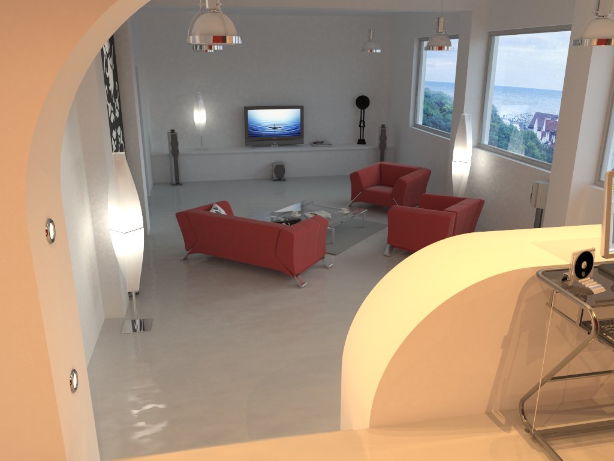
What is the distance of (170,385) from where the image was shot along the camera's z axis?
4461 mm

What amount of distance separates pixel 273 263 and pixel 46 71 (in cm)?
482

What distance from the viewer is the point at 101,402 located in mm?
4241

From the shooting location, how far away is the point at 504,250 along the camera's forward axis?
8.37ft

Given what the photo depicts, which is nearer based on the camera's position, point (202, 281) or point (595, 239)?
point (595, 239)

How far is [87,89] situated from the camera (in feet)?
16.1

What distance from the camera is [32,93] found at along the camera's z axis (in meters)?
1.76

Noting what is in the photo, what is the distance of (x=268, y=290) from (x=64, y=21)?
15.7 ft

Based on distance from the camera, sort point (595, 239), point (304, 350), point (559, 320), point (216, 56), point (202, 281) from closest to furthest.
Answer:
point (559, 320), point (595, 239), point (304, 350), point (202, 281), point (216, 56)

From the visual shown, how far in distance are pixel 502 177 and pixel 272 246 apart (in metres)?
3.85

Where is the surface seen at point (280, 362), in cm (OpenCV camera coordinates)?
(-24, 119, 479)

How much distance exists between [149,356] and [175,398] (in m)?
0.74

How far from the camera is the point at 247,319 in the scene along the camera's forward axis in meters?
5.60

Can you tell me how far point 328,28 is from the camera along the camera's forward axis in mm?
11963

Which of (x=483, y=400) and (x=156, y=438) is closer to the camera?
(x=483, y=400)

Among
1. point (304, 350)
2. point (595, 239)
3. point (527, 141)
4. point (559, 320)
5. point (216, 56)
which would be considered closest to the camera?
point (559, 320)

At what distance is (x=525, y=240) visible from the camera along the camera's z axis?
8.80ft

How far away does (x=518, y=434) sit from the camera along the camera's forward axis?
2.40 metres

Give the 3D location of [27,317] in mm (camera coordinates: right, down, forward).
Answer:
(-1042, 323, 1981)

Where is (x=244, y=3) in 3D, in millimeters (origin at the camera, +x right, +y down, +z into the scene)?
(-885, -3204, 7508)

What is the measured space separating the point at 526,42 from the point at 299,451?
6965 millimetres

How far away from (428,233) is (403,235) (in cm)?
39

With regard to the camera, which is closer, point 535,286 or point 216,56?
point 535,286
